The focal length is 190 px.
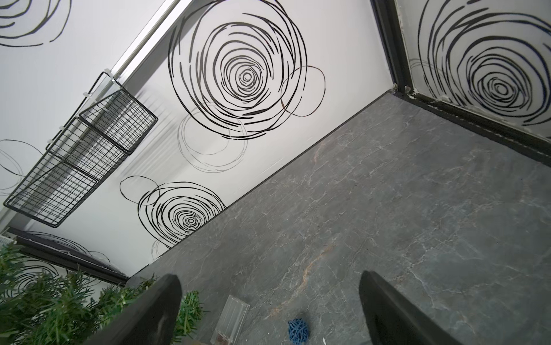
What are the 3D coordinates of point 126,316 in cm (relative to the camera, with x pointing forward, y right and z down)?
(6.7, -5.0, 4.7)

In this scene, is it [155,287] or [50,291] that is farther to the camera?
[50,291]

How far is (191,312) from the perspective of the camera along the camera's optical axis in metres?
0.253

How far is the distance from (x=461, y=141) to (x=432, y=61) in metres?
0.183

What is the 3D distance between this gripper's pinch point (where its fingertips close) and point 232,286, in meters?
0.386

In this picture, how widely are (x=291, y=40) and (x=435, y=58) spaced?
11.48 inches

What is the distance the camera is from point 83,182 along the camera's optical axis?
58.1 centimetres

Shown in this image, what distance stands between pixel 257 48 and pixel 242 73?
0.197ft

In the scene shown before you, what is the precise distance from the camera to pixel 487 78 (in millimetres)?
310

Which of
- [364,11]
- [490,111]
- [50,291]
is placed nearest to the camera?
[50,291]

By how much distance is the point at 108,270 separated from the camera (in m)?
0.786

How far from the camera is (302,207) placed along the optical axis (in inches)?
17.02

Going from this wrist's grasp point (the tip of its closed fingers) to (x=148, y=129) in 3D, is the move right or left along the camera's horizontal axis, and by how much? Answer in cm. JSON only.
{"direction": "left", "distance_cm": 26.0}

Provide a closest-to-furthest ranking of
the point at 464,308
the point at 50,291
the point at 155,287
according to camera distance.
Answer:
the point at 155,287 → the point at 464,308 → the point at 50,291

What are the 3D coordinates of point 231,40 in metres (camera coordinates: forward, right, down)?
(0.423, -0.084, -0.268)

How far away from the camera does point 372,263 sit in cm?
28.3

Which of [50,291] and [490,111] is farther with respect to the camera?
[490,111]

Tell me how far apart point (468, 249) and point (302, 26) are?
45.7 centimetres

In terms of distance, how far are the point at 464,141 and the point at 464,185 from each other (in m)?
0.079

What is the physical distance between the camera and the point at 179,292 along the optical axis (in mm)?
95

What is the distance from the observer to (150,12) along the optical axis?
0.379 m

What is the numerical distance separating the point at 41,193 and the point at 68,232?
0.213 metres

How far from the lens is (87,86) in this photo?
1.436 feet

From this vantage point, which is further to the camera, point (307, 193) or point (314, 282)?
point (307, 193)

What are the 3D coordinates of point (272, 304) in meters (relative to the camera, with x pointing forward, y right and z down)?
(0.342, 0.005, 0.219)

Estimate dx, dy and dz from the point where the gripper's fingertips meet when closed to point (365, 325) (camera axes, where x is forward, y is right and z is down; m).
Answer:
(0.153, 0.122, 0.133)

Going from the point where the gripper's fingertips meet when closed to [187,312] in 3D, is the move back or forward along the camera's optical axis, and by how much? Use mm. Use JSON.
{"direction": "forward", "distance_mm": 156}
